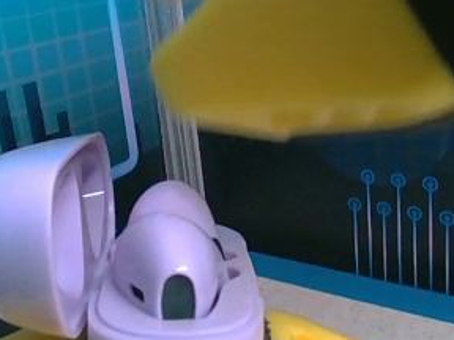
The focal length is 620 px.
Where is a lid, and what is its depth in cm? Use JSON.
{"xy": [35, 211], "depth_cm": 6.7}
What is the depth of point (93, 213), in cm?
8.2
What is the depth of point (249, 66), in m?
0.117
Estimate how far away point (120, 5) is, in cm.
80.5
